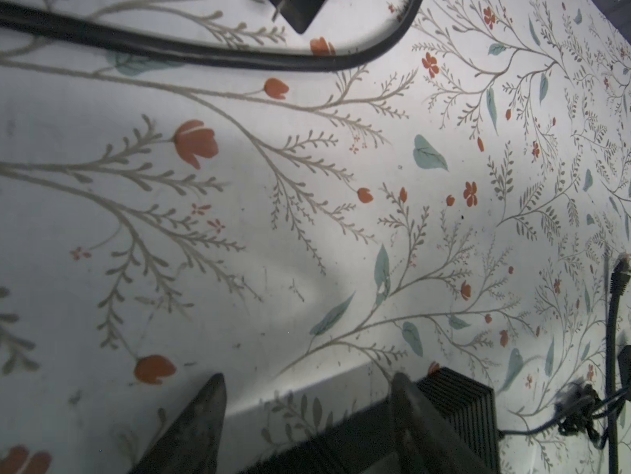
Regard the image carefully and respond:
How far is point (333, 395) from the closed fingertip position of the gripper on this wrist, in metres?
0.034

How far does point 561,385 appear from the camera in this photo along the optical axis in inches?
9.39

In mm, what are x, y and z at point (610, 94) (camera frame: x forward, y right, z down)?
(342, 367, -166)

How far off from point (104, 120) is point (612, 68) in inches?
21.39

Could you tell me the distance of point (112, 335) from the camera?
0.082 m

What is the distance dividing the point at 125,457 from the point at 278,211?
0.092 m

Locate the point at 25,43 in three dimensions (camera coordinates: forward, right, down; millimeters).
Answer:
(74, -84, -52)

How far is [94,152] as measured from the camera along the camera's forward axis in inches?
3.20

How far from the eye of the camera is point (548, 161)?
24.5cm

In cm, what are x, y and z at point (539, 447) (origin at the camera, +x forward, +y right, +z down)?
(21.5, 17.6, 15.5)

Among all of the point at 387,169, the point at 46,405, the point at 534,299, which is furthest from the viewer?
the point at 534,299

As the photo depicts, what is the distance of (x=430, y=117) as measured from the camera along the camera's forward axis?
165mm

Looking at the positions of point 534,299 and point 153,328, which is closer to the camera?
point 153,328

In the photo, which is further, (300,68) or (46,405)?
(300,68)

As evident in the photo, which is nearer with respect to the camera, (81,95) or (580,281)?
(81,95)

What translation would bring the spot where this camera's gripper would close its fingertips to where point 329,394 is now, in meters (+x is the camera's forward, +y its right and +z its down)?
(0.026, 0.010, 0.015)

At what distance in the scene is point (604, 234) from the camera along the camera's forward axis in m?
0.309

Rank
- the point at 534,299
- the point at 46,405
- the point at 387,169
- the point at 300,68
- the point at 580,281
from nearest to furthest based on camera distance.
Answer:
1. the point at 46,405
2. the point at 300,68
3. the point at 387,169
4. the point at 534,299
5. the point at 580,281

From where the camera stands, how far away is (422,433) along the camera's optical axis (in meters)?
0.071

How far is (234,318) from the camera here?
0.101m

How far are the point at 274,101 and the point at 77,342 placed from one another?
0.105 metres

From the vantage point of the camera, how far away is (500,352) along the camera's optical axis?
192 mm

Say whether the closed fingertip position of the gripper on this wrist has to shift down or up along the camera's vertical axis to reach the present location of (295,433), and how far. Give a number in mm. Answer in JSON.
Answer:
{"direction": "down", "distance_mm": 26}

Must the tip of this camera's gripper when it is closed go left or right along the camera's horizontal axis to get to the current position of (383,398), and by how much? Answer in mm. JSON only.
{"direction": "right", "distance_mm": 38}

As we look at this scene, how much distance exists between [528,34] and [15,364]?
1.217 feet

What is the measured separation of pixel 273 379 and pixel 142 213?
0.076m

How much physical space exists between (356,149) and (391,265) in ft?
0.195
